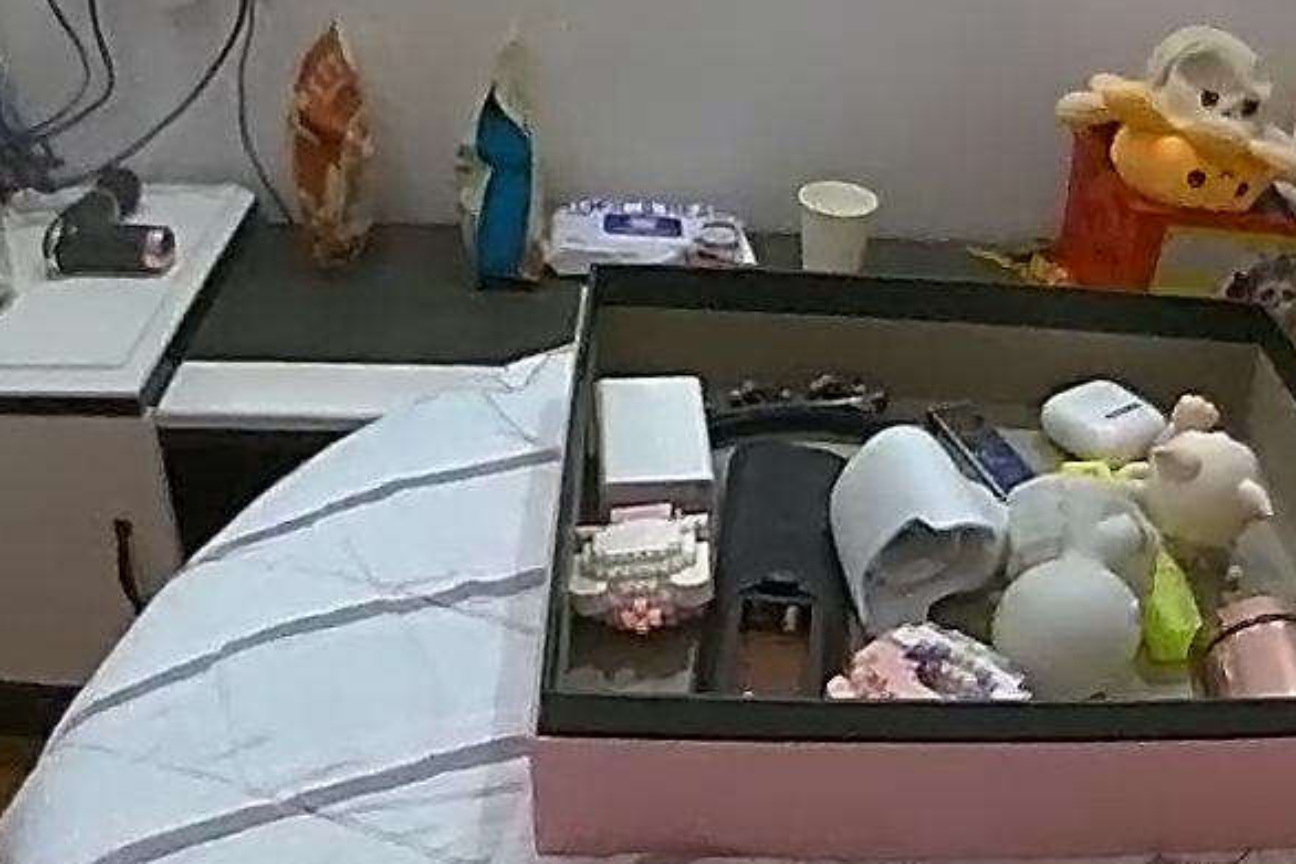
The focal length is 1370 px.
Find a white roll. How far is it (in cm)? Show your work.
Pixel: (910, 535)
Endpoints: (885, 430), (946, 599)
Apparent span = √((946 − 885)² + (599 − 430)²) = 180 px
Actual span ≈ 5.6 cm
Depth = focal length × actual span / apparent span = 1370 × 5.6 / 180 = 42.6 cm
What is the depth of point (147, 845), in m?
0.35
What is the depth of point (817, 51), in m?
1.30
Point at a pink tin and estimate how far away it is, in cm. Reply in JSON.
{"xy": [1270, 668], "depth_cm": 37.0}
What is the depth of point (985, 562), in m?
0.41
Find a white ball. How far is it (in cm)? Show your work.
Pixel: (1064, 628)
Endpoints: (991, 628), (1140, 628)
Apparent span = 1140 − 991 = 149 px
Actual span ≈ 4.5 cm
Depth = focal length × actual span / apparent span = 1370 × 4.5 / 149 = 41.4 cm
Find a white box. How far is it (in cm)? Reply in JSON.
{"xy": [651, 440], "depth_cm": 47.1}
